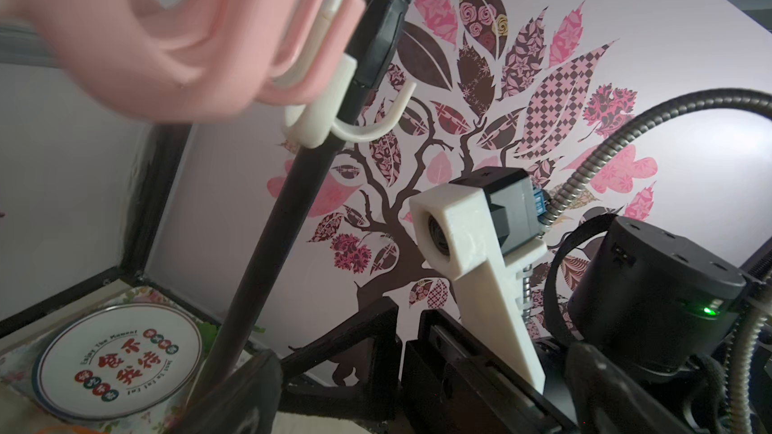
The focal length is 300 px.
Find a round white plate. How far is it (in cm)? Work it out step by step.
Position in the image: (122, 358)
Endpoints: (99, 310), (133, 412)
Size in pixels = √((133 − 99)² + (412 − 310)²) = 108 px
Physical size ≈ 18.5 cm
Depth = focal length × physical size ÷ size in pixels = 300 × 18.5 ÷ 108 = 51.4 cm
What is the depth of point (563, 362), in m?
0.168
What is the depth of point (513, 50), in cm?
51.0
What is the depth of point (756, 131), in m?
0.500
